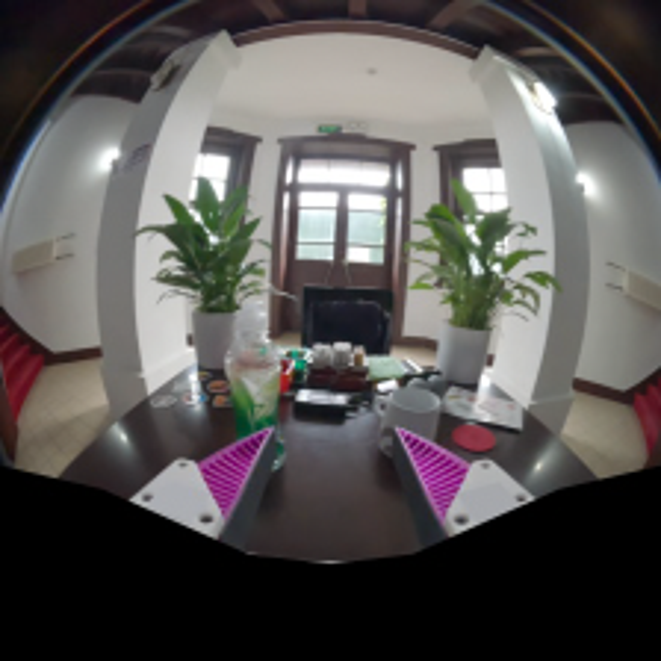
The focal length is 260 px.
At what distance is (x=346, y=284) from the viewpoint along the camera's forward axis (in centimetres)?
406.2

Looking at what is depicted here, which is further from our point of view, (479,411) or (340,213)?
(340,213)

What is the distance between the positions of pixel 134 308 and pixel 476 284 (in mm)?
1480

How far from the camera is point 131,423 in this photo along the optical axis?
35.7cm

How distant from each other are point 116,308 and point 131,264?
0.279 m

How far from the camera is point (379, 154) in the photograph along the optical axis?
3364 mm

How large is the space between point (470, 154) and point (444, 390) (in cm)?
412.3

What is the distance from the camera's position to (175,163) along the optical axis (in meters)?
1.052

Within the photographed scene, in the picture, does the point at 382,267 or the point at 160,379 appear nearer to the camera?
the point at 160,379

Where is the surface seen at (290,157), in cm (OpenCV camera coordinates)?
(-65.2, -269.2, 336.5)

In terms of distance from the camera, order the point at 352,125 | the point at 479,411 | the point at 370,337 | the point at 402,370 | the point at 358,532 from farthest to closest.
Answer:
the point at 352,125, the point at 370,337, the point at 402,370, the point at 479,411, the point at 358,532

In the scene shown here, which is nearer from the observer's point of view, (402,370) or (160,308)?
(402,370)

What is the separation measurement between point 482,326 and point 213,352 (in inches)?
30.17

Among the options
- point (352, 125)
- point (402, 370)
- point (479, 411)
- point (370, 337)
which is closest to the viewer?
point (479, 411)

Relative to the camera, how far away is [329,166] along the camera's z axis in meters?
3.570

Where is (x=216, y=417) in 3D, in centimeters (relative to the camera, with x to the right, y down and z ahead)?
(-22.4, 17.2, 44.6)

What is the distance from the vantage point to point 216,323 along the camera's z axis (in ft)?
2.100

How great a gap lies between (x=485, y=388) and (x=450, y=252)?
379 mm

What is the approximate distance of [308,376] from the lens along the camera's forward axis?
59.4 centimetres

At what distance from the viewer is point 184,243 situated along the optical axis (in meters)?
0.503

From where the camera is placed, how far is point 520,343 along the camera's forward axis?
44.42 inches

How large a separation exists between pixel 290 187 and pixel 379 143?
1567 mm

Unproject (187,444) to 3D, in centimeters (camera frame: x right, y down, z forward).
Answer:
(-24.2, 19.3, 35.0)
